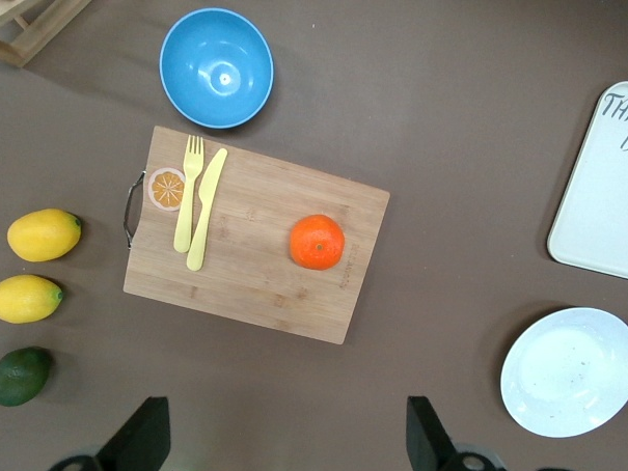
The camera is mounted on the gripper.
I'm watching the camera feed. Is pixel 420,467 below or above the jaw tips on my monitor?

below

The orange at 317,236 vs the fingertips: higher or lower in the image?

higher

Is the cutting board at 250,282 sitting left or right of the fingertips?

left

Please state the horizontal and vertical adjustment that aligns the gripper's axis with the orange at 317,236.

0.5 inches to the right / 2.1 inches up

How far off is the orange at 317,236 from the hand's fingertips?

14.0 inches

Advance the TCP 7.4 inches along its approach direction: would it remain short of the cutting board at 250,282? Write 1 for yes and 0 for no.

1

